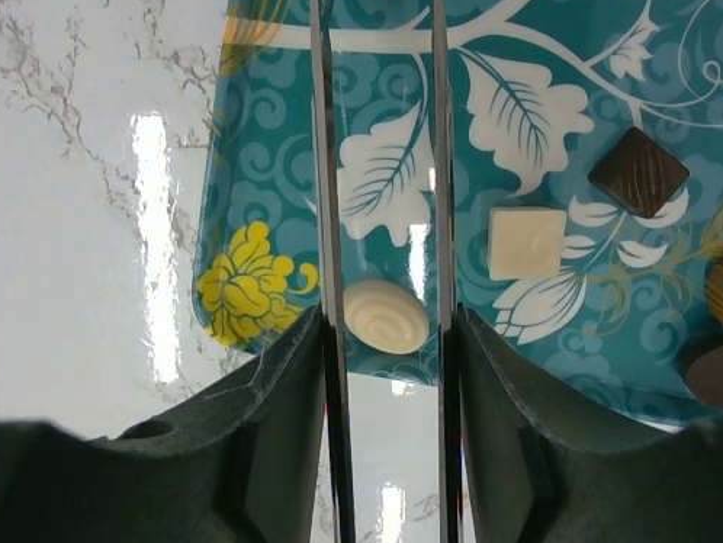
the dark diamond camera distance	203 millimetres.
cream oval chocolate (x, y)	(388, 317)
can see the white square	Yes.
